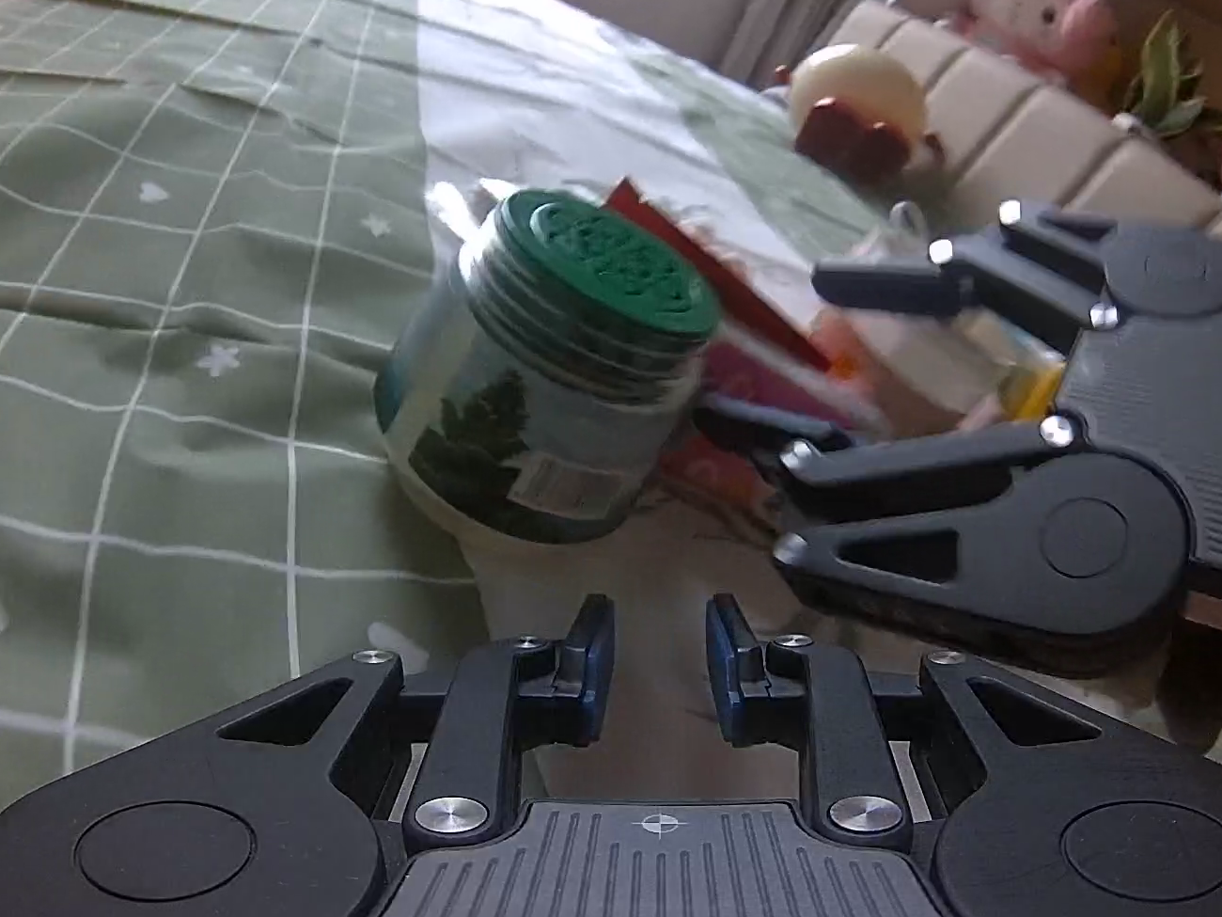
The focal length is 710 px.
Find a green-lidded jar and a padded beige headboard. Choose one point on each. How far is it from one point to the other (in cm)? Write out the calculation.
Green-lidded jar: at (542, 377), depth ≈ 15.9 cm
Padded beige headboard: at (1012, 135), depth ≈ 90.9 cm
Difference across the image ≈ 72.4 cm
Depth difference = 90.9 - 15.9 = 75.0 cm
Total distance = √(difference across the image² + depth difference²) = √(72.4² + 75.0²) = 104.2 cm
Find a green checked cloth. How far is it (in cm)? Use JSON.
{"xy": [177, 144], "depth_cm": 23.6}
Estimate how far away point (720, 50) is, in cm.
198.6
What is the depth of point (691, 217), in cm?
47.0
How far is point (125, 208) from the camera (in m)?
0.196
